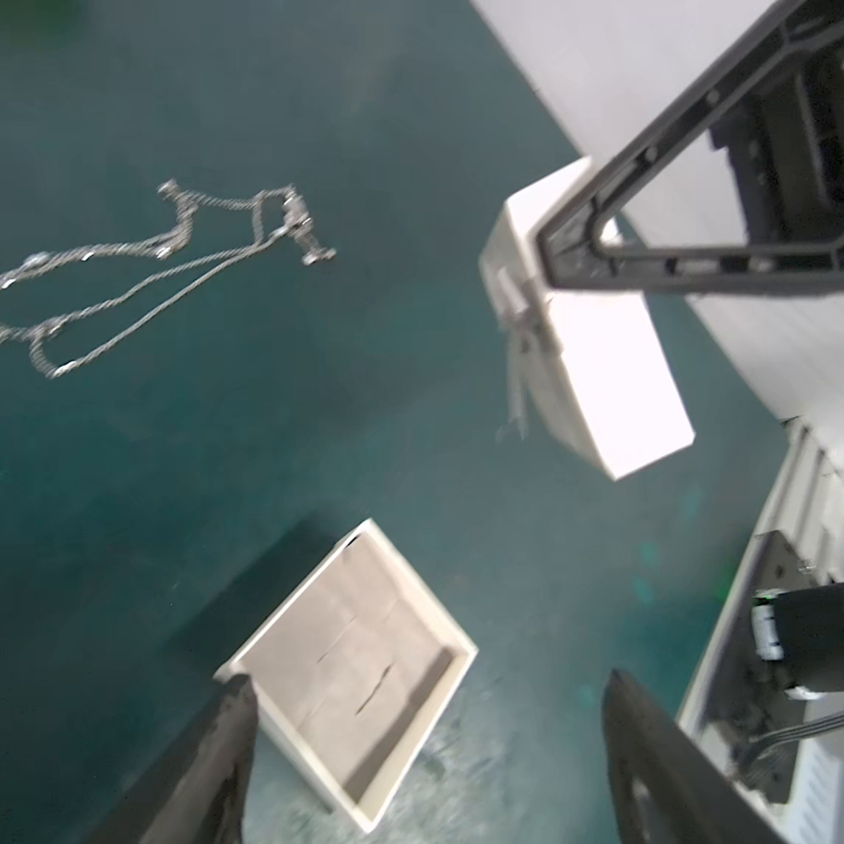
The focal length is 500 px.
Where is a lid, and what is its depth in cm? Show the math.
Pixel: (609, 385)
Edge pixels: (509, 197), (617, 480)
Size in the image = √((617 − 509)² + (480 − 197)²) = 303 px
Real size ≈ 7.7 cm
Distance = focal length × real size / size in the image = 500 × 7.7 / 303 = 12.7 cm
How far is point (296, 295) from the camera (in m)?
0.28
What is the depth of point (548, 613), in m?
0.28
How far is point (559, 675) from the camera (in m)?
0.26
